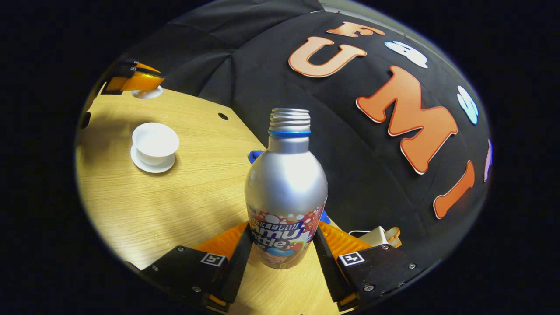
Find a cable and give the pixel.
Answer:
(358,231)

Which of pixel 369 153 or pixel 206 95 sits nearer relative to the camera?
pixel 369 153

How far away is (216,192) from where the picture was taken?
0.885ft

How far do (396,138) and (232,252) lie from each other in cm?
51.1

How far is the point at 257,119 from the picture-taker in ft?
2.029

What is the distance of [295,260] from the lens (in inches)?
4.69

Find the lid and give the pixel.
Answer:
(147, 92)

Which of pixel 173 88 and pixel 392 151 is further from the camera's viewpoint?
pixel 173 88

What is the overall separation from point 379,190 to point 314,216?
0.440 meters

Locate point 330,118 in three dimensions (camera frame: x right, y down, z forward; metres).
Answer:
(0.172, -0.170, 0.454)

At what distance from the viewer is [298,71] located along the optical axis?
48.0 centimetres

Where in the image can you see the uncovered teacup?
(155, 140)

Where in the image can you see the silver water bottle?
(286, 183)

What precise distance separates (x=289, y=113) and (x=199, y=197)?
0.809 feet

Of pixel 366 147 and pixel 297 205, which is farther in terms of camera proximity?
pixel 366 147

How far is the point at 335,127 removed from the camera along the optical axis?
45.2cm

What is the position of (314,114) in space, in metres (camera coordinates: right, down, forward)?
(0.121, -0.195, 0.484)

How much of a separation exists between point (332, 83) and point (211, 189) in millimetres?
546

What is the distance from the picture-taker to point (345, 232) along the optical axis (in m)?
0.106

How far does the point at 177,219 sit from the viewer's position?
0.160 meters

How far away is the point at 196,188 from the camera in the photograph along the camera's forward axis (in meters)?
0.243
